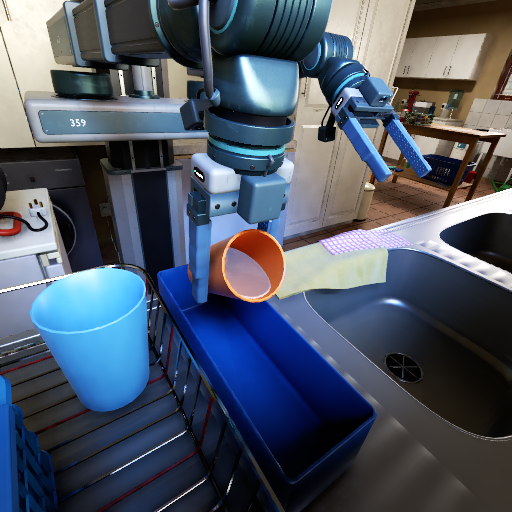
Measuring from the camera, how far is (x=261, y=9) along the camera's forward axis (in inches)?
6.14

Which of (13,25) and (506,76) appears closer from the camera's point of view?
(13,25)

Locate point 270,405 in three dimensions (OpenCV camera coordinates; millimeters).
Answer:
(17, 170, 329)

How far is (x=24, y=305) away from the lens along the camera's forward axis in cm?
75.3

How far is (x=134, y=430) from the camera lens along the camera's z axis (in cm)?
29.7

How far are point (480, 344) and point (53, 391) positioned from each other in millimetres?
782

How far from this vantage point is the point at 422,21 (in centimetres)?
531.1

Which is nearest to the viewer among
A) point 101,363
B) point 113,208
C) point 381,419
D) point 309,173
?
point 101,363

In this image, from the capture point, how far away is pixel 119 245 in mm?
1177

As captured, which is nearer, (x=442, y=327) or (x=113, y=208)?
(x=442, y=327)

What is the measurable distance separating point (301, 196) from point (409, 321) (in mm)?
1823

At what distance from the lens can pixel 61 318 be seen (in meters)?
0.284

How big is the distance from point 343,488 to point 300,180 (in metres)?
2.231

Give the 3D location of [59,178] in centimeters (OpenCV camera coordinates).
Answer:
(-98.6, -38.9, 145.1)

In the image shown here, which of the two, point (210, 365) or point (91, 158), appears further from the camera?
point (91, 158)

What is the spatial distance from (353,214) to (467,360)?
97.54 inches

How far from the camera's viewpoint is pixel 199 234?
25.0cm

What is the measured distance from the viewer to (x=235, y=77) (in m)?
0.183

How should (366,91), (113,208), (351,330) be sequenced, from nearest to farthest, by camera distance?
1. (366,91)
2. (351,330)
3. (113,208)

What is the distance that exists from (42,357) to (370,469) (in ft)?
1.307

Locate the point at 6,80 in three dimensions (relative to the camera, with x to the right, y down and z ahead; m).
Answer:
(-1.008, -0.709, 1.168)

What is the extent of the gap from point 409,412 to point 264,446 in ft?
0.708

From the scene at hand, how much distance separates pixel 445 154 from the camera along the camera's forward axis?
210.91 inches
